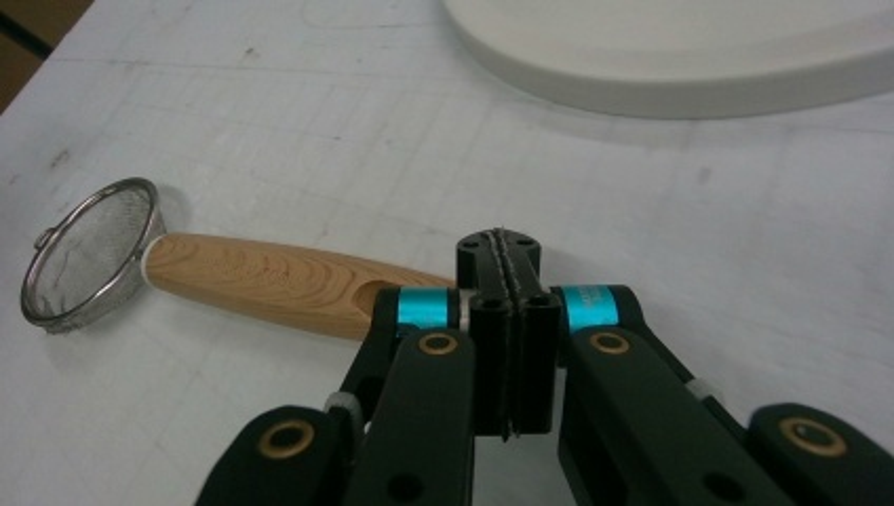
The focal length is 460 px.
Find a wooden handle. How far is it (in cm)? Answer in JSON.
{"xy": [306, 289], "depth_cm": 11.8}
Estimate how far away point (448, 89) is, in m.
0.16
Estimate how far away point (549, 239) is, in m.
0.12
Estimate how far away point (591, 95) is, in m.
0.12
